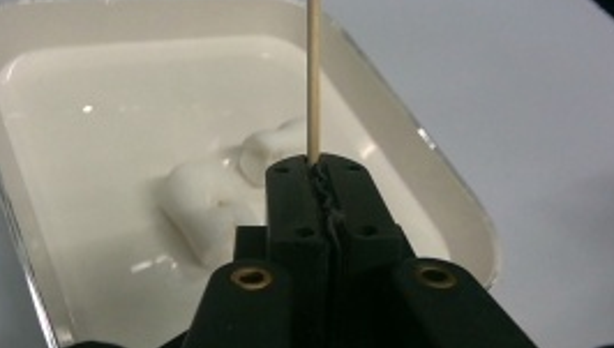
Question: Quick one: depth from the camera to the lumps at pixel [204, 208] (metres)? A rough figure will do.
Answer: 0.14 metres

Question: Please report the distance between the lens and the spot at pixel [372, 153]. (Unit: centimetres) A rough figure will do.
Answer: 21 centimetres

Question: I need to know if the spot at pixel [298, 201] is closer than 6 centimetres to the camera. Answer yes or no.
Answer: no

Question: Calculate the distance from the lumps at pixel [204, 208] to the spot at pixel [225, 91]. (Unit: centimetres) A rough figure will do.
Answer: 7 centimetres

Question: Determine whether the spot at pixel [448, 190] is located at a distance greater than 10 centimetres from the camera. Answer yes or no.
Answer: yes

